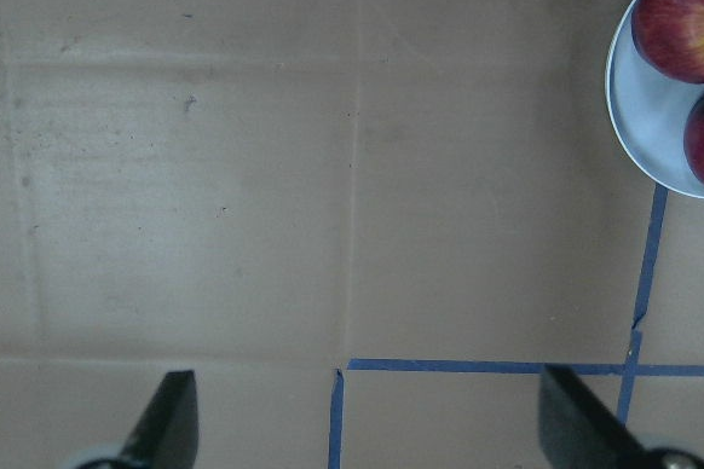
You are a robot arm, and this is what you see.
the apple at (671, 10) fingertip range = 30.4 centimetres
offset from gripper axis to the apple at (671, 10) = 19.5 centimetres to the right, then 14.3 centimetres up
